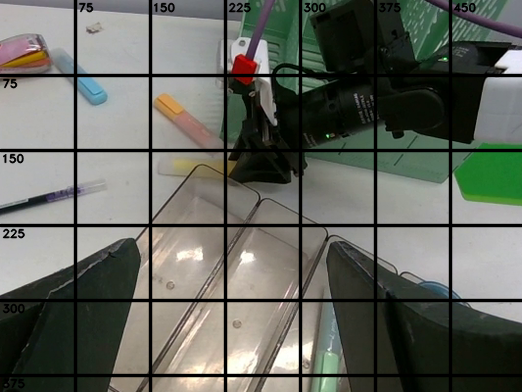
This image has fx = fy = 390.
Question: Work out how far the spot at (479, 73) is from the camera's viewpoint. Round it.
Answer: ~11 inches

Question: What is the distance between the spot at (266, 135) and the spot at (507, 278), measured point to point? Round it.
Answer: ~14 inches

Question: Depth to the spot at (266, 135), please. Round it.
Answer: ~15 inches

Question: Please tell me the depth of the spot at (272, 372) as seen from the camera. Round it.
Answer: ~14 inches

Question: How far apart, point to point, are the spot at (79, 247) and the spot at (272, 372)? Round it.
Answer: ~9 inches

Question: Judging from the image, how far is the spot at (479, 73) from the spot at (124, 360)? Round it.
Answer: ~15 inches

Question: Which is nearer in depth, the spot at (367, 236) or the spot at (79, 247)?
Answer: the spot at (79, 247)

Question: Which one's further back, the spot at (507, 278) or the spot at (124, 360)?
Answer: the spot at (507, 278)

